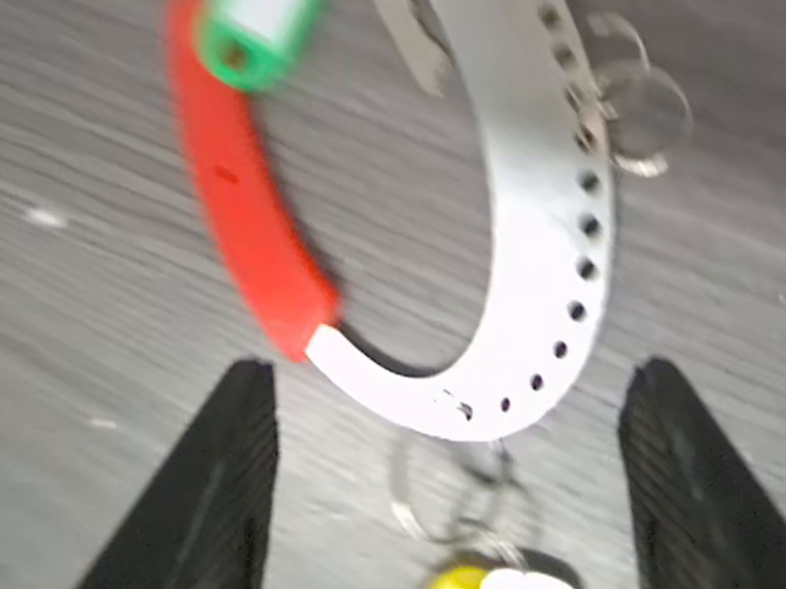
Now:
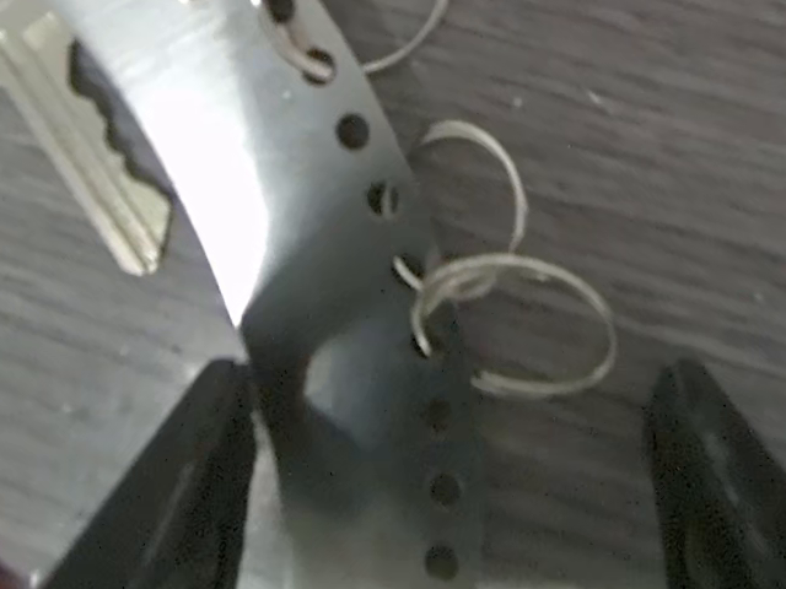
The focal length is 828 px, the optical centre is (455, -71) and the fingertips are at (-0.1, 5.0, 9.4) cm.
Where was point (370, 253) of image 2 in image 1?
[555, 86]
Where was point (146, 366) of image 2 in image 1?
[424, 142]
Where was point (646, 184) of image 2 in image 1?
[718, 52]
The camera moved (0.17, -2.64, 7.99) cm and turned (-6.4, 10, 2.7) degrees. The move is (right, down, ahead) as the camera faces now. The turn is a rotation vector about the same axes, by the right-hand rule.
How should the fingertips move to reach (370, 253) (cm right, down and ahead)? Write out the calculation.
Same point in image 1: (555, 86)
Lens distortion: small
Without the rotation = (555, 86) rotated by (6.4, -10, -2.7) degrees = (414, -10)
Shift in y = -10 - 253 = -263 px
Pixels from centre = -10 - (-71) = 61 px
Depth = (focal length * move down - pixels from centre * move ahead) / shift = (828 * (-2.64) - 61 * 7.99) / (-263) = (-2185.92 - 487.39) / (-263) = -2673.31 / (-263) = 10.2 cm
Right of the camera ~ -1.0 cm
Down from the camera ~ 3.7 cm
Offset = (right, down, depth) - fingertips = (-1.0, 3.7, 10.2) - (-0.1, 5.0, 9.4) = (-0.9, -1.3, 0.8) cm
Is that point where the fingertips would close? maybe
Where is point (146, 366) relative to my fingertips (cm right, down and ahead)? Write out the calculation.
Same point in image 1: (424, 142)
Lens distortion: small
Without the rotation = (424, 142) rotated by (6.4, -10, -2.7) degrees = (287, 54)
Shift in y = 54 - 366 = -312 px
Pixels from centre = 54 - (-71) = 125 px
Depth = (focal length * move down - pixels from centre * move ahead) / shift = (828 * (-2.64) - 125 * 7.99) / (-312) = (-2185.92 - 998.75) / (-312) = -3184.67 / (-312) = 10.2 cm
Right of the camera ~ -3.8 cm
Down from the camera ~ 5.0 cm
Offset = (right, down, depth) - fingertips = (-3.8, 5.0, 10.2) - (-0.1, 5.0, 9.4) = (-3.7, 0.0, 0.8) cm
Is that point where the fingertips would close? maybe
